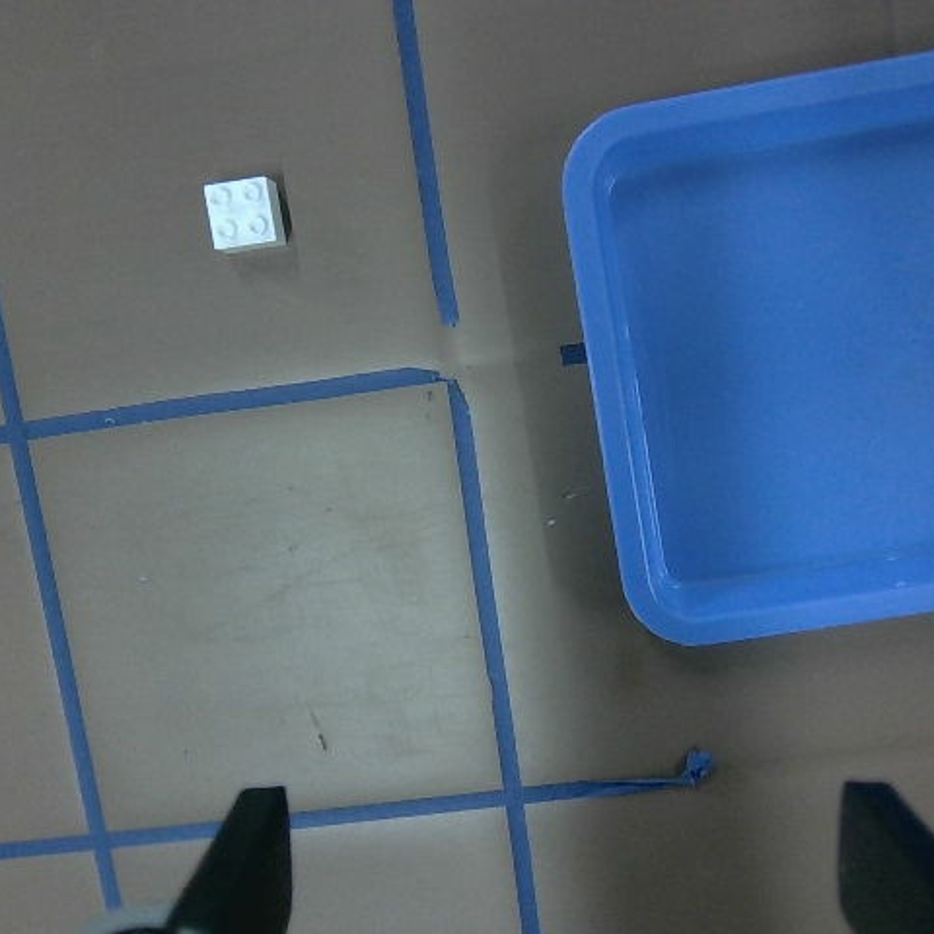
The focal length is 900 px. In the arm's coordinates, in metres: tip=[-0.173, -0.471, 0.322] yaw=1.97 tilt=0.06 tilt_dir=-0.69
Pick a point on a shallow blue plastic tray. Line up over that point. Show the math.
Shallow blue plastic tray: at (847, 271)
Spot straight below the gripper: (555, 496)
Gap right in the picture ≈ 0.149 m
Gap up in the picture ≈ 0.115 m
Picture right, in the arm's axes = (cos(yaw), sin(yaw)) = (cos(1.97), sin(1.97)) = (-0.389, 0.921)
Picture up, in the arm's axes = (-sin(yaw), cos(yaw)) = (-0.921, -0.389)
Move = gap right * picture right + gap up * picture up = 0.149 * (-0.389, 0.921) + 0.115 * (-0.921, -0.389) = (-0.164, 0.092) m
Goal = tip + move = (-0.173, -0.471) + (-0.164, 0.092) = (-0.337, -0.379) m
Distance to move = sqrt((-0.164)^2 + 0.092^2) = 0.188 m
Lined up to begin with (within 0.02 m)? 0.188 >= 0.02, so no
